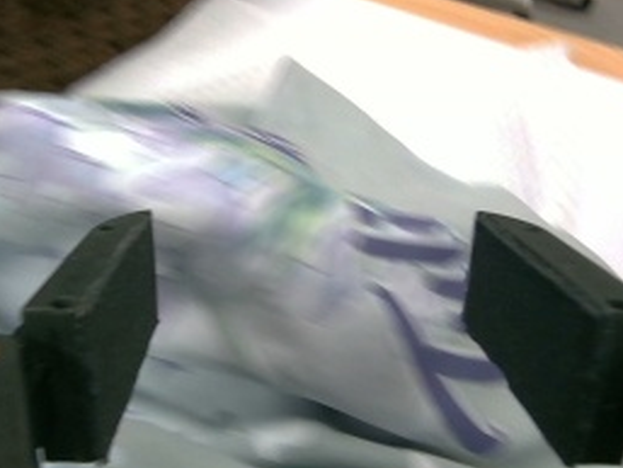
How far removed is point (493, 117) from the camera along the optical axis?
0.321 meters

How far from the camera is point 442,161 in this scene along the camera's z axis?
28.7cm

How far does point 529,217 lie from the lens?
26.6 cm

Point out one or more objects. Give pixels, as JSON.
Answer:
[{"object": "blurred cloth", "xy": [287, 224]}]

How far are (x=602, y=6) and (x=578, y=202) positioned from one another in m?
1.967

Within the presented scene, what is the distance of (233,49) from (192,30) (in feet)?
0.123

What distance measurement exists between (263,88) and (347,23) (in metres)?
0.111

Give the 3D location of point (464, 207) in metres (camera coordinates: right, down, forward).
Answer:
(0.073, -0.013, 0.262)

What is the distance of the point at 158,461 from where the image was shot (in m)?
0.151

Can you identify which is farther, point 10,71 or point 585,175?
point 585,175

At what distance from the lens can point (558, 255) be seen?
0.086 meters

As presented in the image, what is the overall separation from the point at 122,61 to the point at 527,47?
11.96 inches

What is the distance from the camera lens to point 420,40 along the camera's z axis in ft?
1.237

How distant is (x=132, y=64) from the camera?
12.40 inches

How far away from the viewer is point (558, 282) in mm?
78

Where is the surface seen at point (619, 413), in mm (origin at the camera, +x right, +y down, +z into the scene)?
(41, 24, 75)

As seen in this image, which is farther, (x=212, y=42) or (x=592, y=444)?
(x=212, y=42)

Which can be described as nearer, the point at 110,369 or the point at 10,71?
the point at 110,369
